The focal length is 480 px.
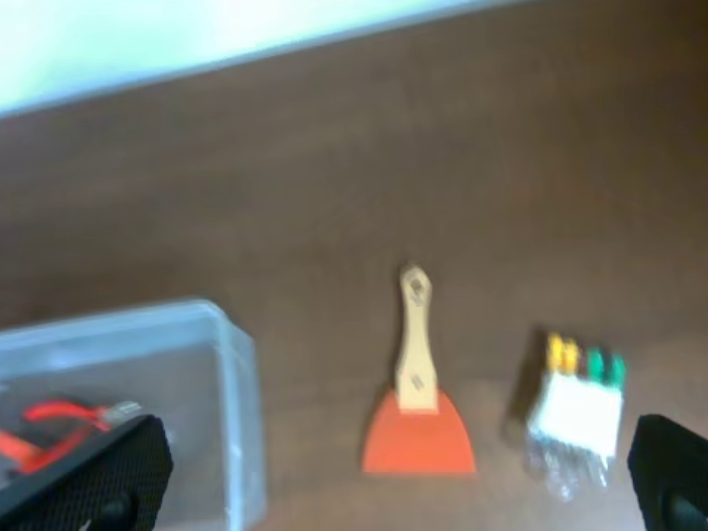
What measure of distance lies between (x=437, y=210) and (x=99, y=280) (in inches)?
14.11

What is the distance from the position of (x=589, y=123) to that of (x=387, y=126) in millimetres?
217

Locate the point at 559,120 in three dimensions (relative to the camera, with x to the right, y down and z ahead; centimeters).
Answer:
(22.1, -15.6, 49.6)

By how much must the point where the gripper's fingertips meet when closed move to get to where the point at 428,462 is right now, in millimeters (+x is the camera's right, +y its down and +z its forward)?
(58, 136, 316)

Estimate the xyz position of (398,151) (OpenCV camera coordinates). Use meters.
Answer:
(0.049, -0.123, 0.512)

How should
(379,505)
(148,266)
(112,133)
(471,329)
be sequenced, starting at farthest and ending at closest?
1. (112,133)
2. (148,266)
3. (471,329)
4. (379,505)

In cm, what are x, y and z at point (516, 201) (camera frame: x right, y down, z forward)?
(16.6, -6.5, 47.5)

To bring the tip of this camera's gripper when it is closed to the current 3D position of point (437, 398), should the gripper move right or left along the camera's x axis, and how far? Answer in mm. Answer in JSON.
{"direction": "right", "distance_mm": 67}

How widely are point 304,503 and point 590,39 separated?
0.570 m

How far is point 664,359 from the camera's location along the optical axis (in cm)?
40.9

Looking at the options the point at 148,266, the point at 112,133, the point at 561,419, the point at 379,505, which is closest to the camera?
the point at 561,419

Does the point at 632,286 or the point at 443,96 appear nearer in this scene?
the point at 632,286

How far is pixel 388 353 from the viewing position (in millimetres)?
450

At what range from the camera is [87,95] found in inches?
23.47

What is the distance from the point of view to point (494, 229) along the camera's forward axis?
18.51 inches

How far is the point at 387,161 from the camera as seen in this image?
51.1 cm

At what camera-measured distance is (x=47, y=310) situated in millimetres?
517

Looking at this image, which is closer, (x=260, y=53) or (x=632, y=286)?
(x=632, y=286)

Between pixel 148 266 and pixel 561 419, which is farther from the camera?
pixel 148 266

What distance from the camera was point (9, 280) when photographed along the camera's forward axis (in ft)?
1.753

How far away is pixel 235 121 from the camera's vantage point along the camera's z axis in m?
0.555

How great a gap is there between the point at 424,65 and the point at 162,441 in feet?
1.732

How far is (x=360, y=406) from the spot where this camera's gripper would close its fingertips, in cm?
35.7

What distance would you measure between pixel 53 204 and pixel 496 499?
1.803 ft

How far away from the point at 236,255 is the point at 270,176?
0.095m

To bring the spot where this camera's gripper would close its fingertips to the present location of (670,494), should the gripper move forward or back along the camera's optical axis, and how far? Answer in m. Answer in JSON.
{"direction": "back", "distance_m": 0.019}

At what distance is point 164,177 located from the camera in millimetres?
545
